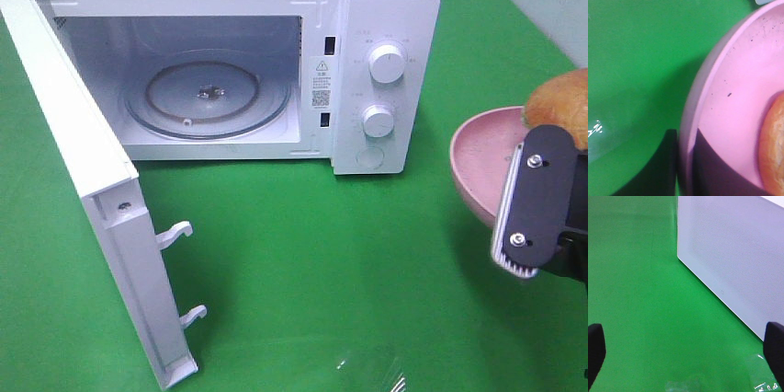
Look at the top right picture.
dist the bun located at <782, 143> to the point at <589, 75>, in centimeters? around 20.0 centimeters
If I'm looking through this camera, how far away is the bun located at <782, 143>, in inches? around 6.1 inches
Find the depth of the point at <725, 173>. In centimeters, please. around 7.7 centimeters
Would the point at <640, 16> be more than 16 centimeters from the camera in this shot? yes
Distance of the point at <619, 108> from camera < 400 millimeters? yes
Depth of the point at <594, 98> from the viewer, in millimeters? around 231 millimeters
